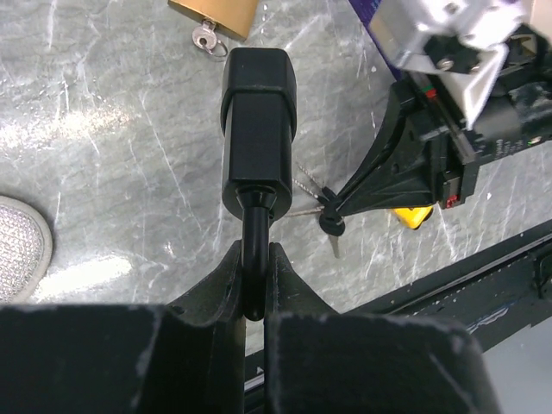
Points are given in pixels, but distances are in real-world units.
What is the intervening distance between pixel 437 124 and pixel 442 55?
0.05 metres

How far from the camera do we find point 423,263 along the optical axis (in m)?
0.42

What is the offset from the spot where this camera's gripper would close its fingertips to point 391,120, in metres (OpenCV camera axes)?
(0.086, -0.079, 0.084)

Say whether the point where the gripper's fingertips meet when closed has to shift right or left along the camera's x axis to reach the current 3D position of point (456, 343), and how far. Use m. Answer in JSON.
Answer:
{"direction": "right", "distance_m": 0.025}

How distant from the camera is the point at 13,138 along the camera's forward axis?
0.24 m

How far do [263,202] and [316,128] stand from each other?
0.24 metres

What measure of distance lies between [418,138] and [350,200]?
9.4 centimetres

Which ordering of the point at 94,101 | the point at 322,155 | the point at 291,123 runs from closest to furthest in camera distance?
1. the point at 291,123
2. the point at 94,101
3. the point at 322,155

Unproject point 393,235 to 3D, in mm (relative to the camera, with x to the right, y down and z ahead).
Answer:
(139, 30, 394)

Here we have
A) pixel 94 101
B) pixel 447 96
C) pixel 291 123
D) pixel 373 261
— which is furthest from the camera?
pixel 373 261

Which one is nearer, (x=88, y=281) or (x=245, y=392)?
(x=245, y=392)

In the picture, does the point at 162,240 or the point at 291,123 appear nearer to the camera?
the point at 291,123

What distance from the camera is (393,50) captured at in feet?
0.56

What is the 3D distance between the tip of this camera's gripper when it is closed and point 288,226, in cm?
19.1

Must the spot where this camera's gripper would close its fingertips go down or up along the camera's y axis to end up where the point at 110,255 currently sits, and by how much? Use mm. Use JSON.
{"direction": "down", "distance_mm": 21}

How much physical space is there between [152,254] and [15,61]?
0.17 metres

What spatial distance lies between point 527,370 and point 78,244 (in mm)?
666

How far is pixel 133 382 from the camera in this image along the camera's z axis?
3.1 centimetres

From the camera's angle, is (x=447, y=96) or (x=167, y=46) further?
(x=167, y=46)

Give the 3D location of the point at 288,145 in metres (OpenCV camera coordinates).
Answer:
(0.005, -0.021, 0.114)

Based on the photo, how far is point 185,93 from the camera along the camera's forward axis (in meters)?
0.28

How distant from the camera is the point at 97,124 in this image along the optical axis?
26.2 centimetres

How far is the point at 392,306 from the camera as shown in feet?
1.38

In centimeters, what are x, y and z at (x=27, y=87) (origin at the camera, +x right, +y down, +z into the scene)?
(-17.9, -8.8, 24.2)

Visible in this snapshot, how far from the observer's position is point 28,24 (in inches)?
9.34

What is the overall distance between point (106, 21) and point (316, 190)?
23.0cm

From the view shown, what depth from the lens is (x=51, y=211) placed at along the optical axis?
0.849 feet
